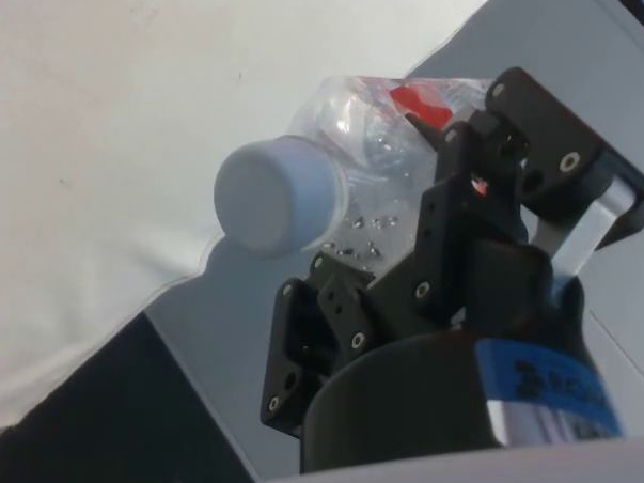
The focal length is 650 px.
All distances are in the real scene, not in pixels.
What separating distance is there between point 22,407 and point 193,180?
0.491m

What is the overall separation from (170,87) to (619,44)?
930 millimetres

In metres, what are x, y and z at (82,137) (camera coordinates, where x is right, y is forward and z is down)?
(-0.172, 0.469, -0.075)

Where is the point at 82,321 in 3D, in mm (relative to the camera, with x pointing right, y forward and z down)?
(-284, 774, 95)

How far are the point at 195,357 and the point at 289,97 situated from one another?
2.867ft

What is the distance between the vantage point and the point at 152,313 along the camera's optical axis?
4.593 ft

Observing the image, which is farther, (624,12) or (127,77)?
(624,12)

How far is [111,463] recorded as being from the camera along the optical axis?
1.175 metres

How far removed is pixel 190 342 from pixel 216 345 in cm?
5.8

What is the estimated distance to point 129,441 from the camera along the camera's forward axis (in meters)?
1.214

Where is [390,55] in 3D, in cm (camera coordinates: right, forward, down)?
(7.2, 69.0, -19.7)

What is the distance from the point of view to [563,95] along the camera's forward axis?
3.781 ft

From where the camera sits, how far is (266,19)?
1.609 ft

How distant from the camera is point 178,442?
127.1 centimetres

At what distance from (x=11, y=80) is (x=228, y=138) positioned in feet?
0.822

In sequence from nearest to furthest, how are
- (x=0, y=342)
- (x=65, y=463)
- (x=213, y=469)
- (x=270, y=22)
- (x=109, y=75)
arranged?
(x=109, y=75) < (x=270, y=22) < (x=0, y=342) < (x=65, y=463) < (x=213, y=469)

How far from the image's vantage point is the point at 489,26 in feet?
3.900

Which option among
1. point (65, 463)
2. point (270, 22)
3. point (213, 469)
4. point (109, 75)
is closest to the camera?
point (109, 75)

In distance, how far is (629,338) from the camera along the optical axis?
117.8 cm

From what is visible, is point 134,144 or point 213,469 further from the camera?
point 213,469

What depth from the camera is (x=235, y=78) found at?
0.533 m

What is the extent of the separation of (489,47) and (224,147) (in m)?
0.735

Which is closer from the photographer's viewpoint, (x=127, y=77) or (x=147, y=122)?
(x=127, y=77)
